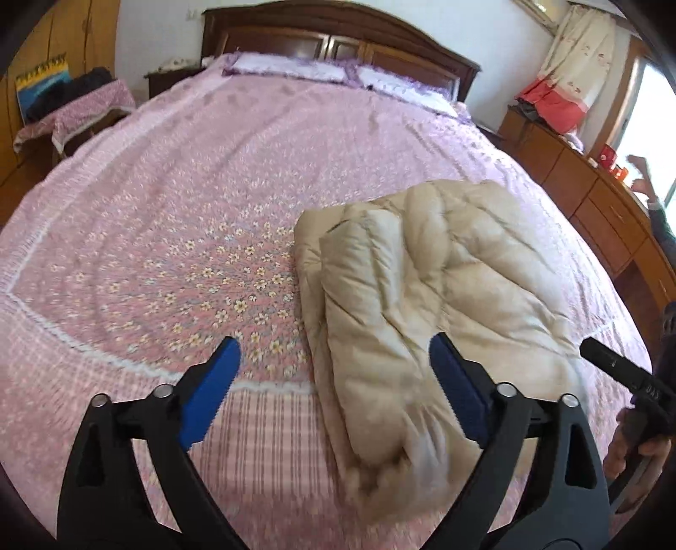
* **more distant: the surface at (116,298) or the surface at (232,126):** The surface at (232,126).
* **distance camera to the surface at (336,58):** 128.0 centimeters.
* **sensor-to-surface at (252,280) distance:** 21.8 centimeters.
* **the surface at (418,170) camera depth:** 47.6 centimeters.
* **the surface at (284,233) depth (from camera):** 26.6 centimeters.
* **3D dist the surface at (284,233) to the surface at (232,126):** 37.4 centimeters.
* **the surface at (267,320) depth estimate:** 19.5 centimeters.
